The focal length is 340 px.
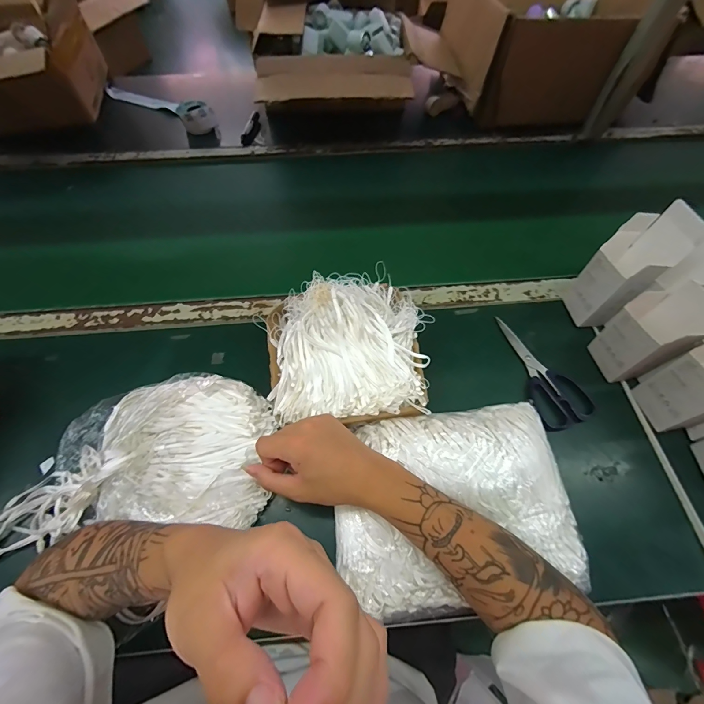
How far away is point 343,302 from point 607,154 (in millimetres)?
764

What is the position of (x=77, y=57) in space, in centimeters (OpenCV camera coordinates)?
(-62.7, -67.1, 78.2)

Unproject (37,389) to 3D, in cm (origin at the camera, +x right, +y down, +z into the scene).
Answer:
(-45.2, 5.5, 48.4)

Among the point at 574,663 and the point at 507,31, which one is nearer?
the point at 574,663

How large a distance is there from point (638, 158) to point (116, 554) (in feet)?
3.635

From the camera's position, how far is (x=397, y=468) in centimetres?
35.0

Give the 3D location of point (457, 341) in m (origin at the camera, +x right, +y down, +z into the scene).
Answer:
(0.170, -0.015, 0.546)

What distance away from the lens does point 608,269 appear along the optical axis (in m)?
0.469

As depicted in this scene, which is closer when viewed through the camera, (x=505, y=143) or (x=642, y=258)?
(x=642, y=258)

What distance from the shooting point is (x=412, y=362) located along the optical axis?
0.445 m

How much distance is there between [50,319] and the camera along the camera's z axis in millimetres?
530

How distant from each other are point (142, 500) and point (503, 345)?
51.8cm

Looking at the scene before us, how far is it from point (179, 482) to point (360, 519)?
0.709ft

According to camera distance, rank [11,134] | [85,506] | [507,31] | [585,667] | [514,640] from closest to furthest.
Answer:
[585,667] → [514,640] → [85,506] → [507,31] → [11,134]

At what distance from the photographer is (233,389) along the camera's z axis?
1.481 feet

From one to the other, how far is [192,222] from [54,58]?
1.556ft

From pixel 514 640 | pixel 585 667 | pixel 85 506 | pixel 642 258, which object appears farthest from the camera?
pixel 642 258

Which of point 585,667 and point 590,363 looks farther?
point 590,363

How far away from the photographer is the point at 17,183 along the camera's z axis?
2.394 ft

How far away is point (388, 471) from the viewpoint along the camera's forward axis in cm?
34.2

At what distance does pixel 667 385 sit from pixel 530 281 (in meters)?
0.243

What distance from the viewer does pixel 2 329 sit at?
0.517 meters

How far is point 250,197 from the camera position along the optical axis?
0.686 metres
